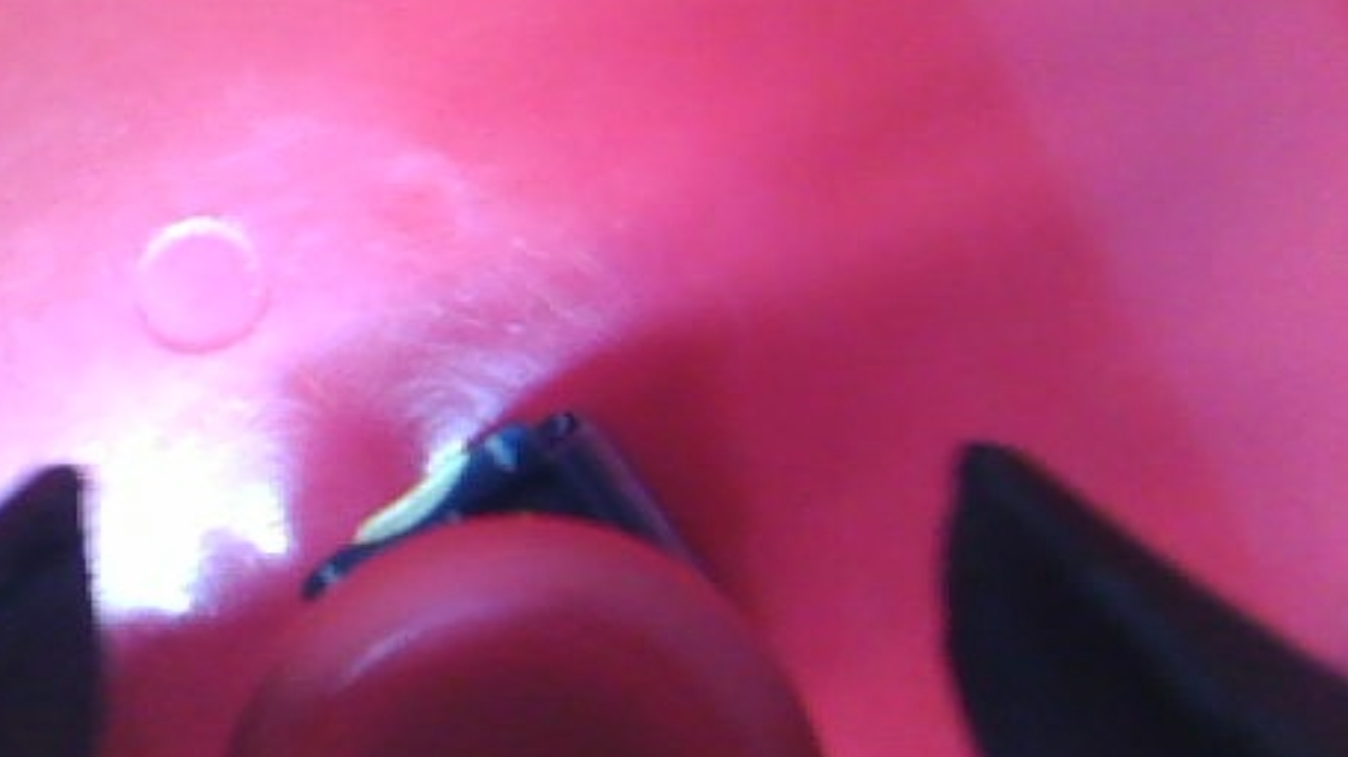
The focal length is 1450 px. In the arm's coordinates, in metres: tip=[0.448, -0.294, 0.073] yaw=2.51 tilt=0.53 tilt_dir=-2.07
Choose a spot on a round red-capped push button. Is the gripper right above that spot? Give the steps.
Round red-capped push button: pixel (521, 720)
Where the gripper would land: (553, 571)
Offset right in the picture ≈ 0.001 m
Offset up in the picture ≈ -0.004 m
Picture right, in the arm's axes = (cos(yaw), sin(yaw)) = (cos(2.51), sin(2.51)) = (-0.807, 0.590)
Picture up, in the arm's axes = (-sin(yaw), cos(yaw)) = (-0.590, -0.807)
Move = offset right * picture right + offset up * picture up = 0.001 * (-0.807, 0.590) + (-0.004) * (-0.590, -0.807) = (0.002, 0.004) m
New position = tip + move = (0.448, -0.294) + (0.002, 0.004) = (0.450, -0.290) m
Length of the move = sqrt(0.002^2 + 0.004^2) = 0.004 m
Lined up (within 0.02 m)? 0.004 < 0.02, so yes
